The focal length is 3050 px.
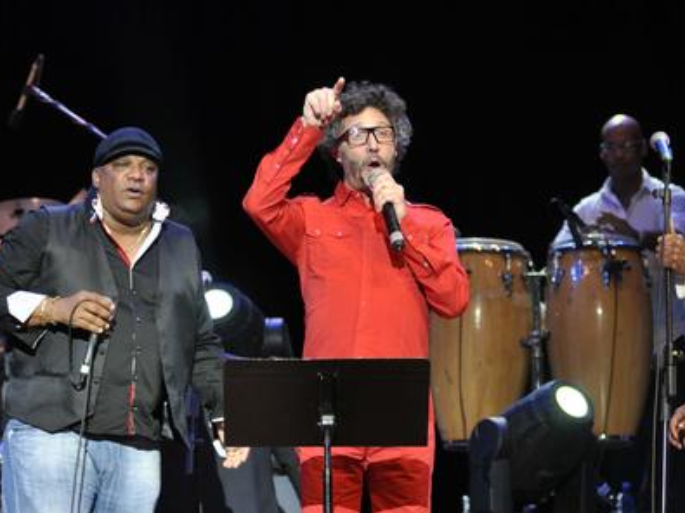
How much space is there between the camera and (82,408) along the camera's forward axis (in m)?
9.08

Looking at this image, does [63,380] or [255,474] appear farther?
[255,474]

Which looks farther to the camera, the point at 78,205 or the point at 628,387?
the point at 628,387

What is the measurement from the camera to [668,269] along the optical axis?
369 inches

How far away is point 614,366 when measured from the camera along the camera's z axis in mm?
14334

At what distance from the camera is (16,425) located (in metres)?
9.22

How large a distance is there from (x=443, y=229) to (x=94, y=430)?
4.15ft

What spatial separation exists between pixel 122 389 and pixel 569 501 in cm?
378

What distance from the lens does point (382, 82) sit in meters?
17.9

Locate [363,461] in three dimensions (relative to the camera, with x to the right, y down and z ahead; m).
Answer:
(0.06, 0.61, 9.12)

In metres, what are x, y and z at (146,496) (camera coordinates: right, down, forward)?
(-0.60, 0.74, 9.34)

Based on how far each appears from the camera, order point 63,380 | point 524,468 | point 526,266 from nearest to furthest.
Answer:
point 63,380
point 524,468
point 526,266

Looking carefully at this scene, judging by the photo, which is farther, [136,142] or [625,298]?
[625,298]

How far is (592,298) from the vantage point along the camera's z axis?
47.1ft

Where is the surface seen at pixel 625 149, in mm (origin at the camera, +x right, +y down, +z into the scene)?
(1451, -548, 15638)

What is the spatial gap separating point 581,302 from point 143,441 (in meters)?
5.34

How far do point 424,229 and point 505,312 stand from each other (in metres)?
5.33

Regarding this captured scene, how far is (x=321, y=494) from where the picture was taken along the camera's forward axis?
907 cm

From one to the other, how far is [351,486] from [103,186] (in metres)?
1.35

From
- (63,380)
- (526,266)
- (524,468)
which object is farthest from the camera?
(526,266)

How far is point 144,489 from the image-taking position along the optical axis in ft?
30.6

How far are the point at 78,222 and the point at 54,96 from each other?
911cm

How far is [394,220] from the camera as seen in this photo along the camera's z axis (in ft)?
28.5
